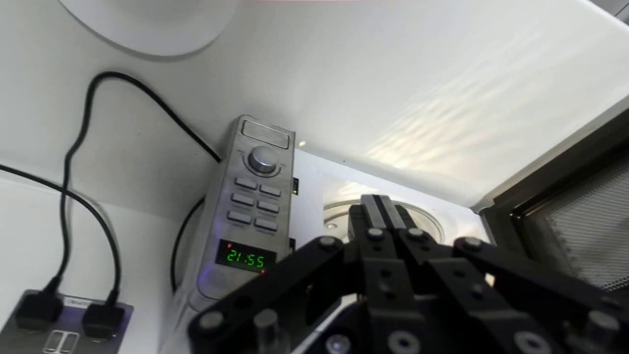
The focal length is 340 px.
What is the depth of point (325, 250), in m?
0.115
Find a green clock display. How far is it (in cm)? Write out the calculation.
Location: (241, 256)
Opposite edges: (243, 269), (248, 245)
Span in pixels = √((248 − 243)² + (269 − 245)²) = 25 px
Real span ≈ 2.2 cm
Distance from the camera = focal length × real span / span in pixels = 340 × 2.2 / 25 = 29.9 cm
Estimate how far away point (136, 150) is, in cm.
49.7
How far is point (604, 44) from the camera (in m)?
0.367
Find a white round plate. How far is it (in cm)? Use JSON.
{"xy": [160, 27], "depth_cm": 35.5}
